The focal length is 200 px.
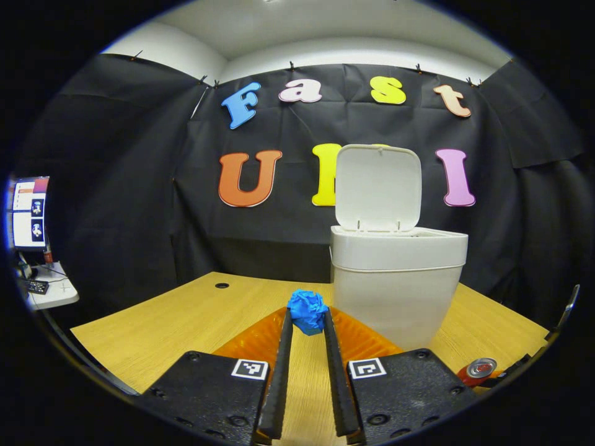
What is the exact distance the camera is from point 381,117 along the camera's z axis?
686 millimetres

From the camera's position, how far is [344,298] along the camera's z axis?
0.200 metres

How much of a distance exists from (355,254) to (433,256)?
9.0 cm

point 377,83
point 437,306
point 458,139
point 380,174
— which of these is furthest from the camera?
point 377,83

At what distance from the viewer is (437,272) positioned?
17.5 cm

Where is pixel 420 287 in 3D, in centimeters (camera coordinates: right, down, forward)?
(13.6, 8.1, 17.8)

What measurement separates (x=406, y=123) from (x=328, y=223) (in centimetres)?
62.1

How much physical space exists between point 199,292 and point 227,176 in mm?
542

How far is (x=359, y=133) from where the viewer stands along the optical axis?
708mm

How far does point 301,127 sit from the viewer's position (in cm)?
75.4

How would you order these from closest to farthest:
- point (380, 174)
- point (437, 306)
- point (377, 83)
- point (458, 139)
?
point (437, 306) < point (380, 174) < point (458, 139) < point (377, 83)

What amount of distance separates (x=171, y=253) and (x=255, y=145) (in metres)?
0.670

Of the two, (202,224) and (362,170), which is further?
(202,224)

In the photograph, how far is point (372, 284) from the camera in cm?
18.7

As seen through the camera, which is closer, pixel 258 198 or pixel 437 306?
pixel 437 306

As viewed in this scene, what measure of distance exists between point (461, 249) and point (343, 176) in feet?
0.829

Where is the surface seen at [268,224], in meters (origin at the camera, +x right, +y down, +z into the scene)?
(-0.111, 0.007, 0.755)

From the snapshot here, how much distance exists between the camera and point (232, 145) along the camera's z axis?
814 mm

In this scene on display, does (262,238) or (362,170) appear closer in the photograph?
(362,170)

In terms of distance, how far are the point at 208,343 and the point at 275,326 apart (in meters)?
0.310

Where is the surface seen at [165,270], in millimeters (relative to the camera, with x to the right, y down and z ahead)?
(-609, 239, 738)

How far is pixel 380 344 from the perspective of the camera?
0.257 ft

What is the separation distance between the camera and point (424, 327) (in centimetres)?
18.9
